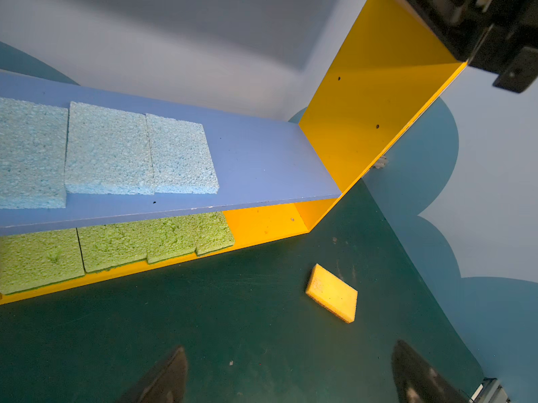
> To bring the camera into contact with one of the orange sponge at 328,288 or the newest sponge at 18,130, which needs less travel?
the newest sponge
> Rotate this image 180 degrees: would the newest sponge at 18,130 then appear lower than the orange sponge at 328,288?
yes
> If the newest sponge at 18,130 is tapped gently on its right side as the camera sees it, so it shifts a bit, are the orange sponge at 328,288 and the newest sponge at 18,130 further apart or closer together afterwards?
further apart
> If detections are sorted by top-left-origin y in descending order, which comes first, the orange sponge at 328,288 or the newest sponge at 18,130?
the orange sponge
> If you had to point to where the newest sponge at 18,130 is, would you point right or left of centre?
left
